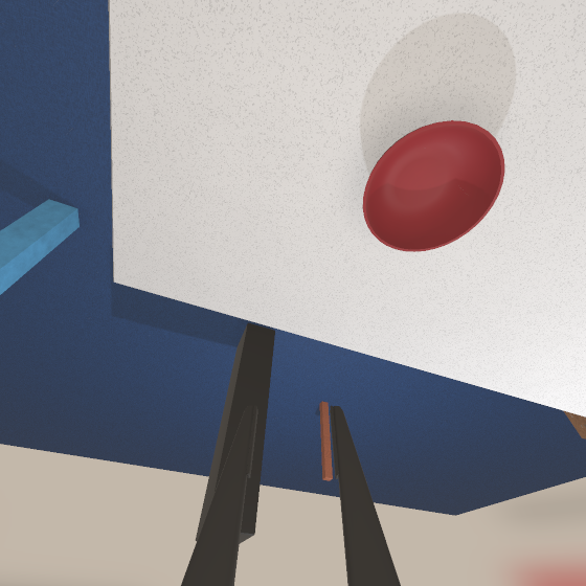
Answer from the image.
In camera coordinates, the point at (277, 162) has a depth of 31 cm.
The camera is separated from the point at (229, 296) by 44 cm.
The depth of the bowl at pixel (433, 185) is 32 cm.
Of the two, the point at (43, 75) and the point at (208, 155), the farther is the point at (43, 75).
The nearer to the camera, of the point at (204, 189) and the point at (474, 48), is the point at (474, 48).
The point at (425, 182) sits 32 cm from the camera.
